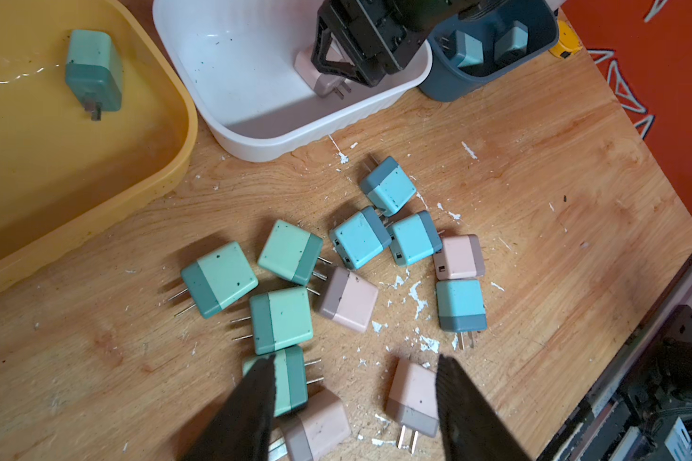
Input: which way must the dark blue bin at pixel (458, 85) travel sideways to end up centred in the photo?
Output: left
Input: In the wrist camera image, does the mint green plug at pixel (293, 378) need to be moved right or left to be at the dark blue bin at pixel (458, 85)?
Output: right
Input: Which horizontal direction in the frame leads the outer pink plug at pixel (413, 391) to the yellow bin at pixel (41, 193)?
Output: left
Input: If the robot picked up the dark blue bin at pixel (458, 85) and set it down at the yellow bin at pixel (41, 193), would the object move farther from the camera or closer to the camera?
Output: closer
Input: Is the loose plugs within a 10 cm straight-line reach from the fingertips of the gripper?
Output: nope
